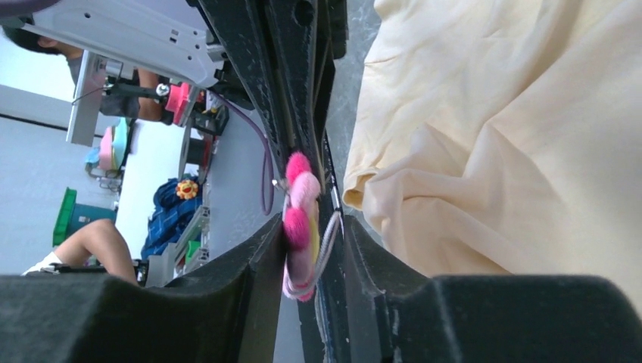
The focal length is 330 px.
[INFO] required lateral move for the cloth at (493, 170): Right.
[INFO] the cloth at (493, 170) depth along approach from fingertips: 3 in.
